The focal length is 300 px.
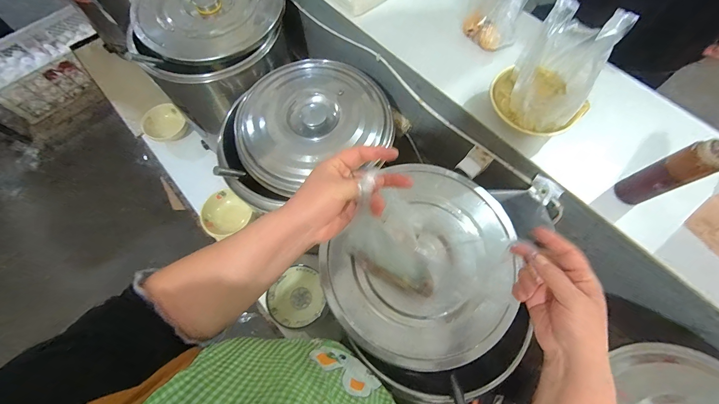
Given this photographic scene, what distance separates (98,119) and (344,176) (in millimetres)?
2202

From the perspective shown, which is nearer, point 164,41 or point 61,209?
point 164,41

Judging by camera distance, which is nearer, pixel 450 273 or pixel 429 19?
pixel 450 273

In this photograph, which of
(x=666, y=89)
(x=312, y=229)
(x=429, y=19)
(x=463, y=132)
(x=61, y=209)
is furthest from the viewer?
(x=666, y=89)

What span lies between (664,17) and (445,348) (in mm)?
840

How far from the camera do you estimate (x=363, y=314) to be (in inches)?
21.01

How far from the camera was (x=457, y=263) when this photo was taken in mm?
560

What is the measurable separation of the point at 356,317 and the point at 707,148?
0.564 m

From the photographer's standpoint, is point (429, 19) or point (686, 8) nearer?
point (686, 8)

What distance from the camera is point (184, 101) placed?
79.6 cm

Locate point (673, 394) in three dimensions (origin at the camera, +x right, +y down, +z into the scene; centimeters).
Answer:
(46.6, 28.6, 44.7)

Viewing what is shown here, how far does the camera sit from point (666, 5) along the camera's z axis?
645 mm

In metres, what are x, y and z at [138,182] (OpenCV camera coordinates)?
(-1.148, -0.102, 1.565)

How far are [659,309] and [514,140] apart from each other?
414 mm

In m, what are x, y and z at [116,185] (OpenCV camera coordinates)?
(-1.257, -0.086, 1.560)

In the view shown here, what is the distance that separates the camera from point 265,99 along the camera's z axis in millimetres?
675

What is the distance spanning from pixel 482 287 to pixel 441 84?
0.689m

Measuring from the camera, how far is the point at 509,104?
0.538 m

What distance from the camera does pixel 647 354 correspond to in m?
0.465

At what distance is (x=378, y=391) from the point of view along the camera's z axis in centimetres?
33.9

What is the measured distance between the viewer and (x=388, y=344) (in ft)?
1.708

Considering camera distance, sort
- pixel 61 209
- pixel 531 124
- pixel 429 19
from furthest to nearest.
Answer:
pixel 61 209
pixel 429 19
pixel 531 124

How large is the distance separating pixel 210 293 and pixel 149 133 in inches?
46.53
